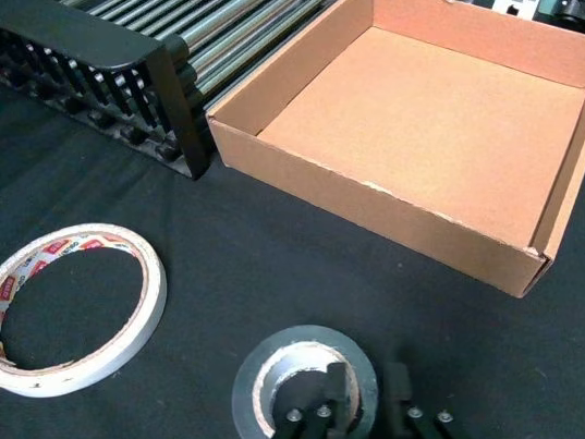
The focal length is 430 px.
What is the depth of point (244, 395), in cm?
18.7
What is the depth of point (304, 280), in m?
0.232
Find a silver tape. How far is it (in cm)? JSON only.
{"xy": [254, 383], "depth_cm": 19.0}
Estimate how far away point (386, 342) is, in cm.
21.2
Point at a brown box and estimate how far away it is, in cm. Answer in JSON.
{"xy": [376, 212], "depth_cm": 23.2}
